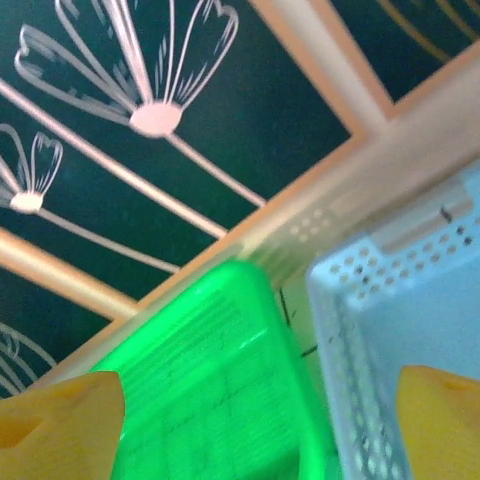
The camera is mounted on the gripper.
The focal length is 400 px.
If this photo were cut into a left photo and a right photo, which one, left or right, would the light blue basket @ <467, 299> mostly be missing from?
left
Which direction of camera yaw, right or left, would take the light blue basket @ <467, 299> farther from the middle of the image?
left
